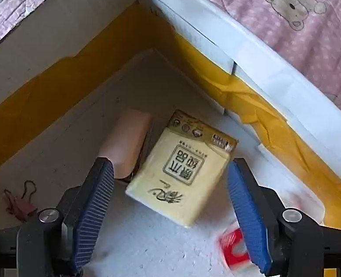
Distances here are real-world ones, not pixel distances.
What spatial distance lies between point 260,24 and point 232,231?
19.5cm

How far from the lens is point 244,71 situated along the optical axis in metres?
0.132

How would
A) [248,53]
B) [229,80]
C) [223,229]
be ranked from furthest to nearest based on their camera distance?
1. [223,229]
2. [229,80]
3. [248,53]

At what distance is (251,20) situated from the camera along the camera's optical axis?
24.5cm

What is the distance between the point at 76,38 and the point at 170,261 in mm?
179

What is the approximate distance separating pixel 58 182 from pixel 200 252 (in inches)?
5.14

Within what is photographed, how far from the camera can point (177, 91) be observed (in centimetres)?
23.5

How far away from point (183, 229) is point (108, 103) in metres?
0.125

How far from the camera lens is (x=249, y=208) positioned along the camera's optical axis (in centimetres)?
8.6

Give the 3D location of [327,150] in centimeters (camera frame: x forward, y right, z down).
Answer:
(11.9, 7.8, 0.8)

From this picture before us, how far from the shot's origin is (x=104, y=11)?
0.157 metres

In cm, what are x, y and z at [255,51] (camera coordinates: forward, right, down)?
(10.9, 3.7, -3.7)

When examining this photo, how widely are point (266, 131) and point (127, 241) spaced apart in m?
0.139

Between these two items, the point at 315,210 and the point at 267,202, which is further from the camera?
the point at 315,210

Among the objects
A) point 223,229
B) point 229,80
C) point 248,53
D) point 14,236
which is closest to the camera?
point 14,236

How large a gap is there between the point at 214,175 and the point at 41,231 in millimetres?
130

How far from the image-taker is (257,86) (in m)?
0.132

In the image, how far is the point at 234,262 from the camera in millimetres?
188

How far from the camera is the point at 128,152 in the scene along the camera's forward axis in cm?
19.1

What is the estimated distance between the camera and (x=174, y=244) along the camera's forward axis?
205mm

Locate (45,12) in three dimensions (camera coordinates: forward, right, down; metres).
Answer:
(0.127, -0.070, -0.068)

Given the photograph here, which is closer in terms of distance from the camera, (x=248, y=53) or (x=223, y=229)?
(x=248, y=53)

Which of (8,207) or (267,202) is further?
(8,207)
